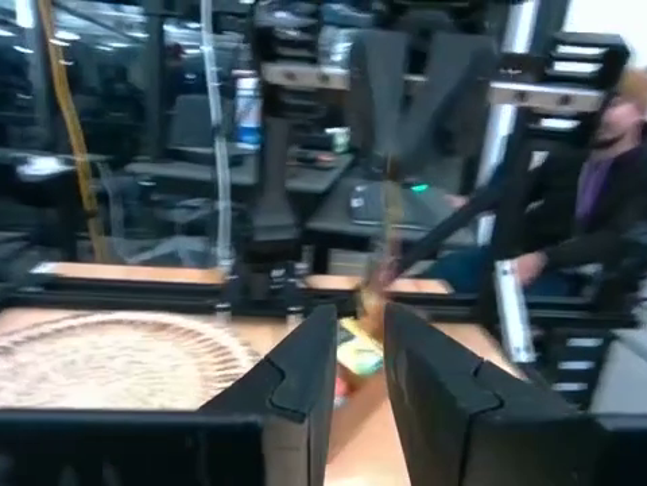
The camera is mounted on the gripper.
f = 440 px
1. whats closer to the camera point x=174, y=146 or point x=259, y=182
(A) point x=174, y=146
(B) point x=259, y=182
B
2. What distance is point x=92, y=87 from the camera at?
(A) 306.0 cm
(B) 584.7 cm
A
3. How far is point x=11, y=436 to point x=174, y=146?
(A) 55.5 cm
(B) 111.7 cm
B
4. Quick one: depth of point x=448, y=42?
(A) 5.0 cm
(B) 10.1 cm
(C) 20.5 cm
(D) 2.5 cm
C
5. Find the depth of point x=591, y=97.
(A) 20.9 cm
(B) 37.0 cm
A
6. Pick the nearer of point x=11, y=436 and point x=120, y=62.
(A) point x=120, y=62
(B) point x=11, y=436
B
